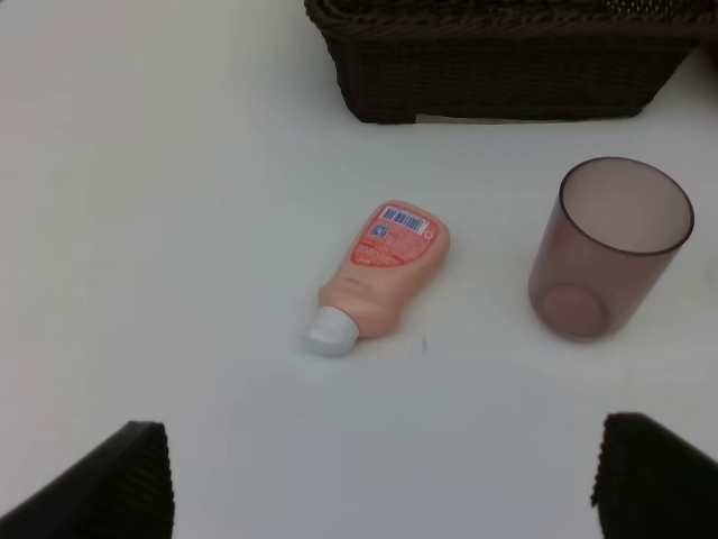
The cup has a width of 7 cm.
Of the dark basket and the cup, the shallower in depth is the cup.
The camera sees the tube at a depth of 41 cm.
Along its longest axis, the cup measures 11 cm.
In the real scene, the tube at (381,273) and the dark basket at (505,57) are separated by 18 cm, point to point.
